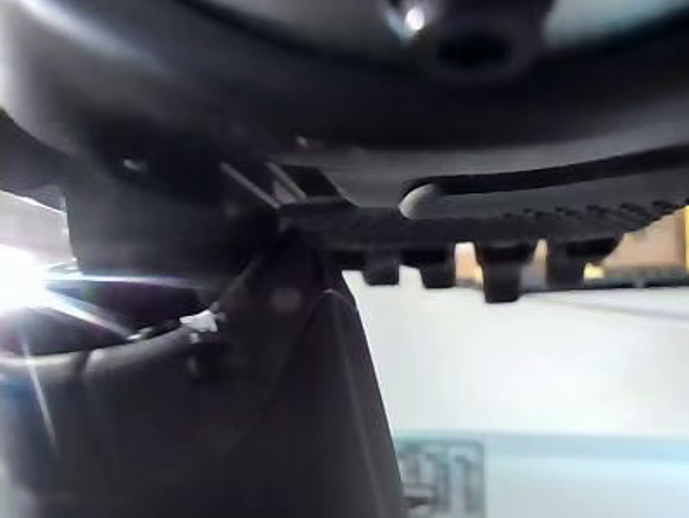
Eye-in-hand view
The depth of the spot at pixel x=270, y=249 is 75mm.
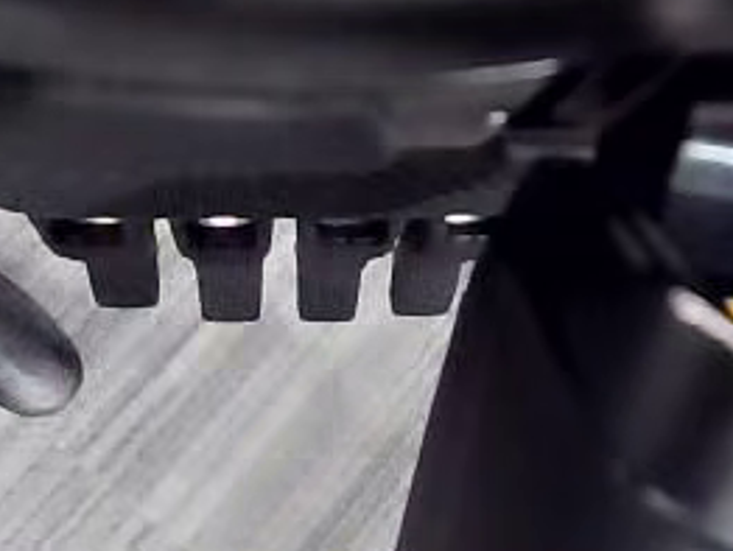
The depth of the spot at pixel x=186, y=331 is 645mm.
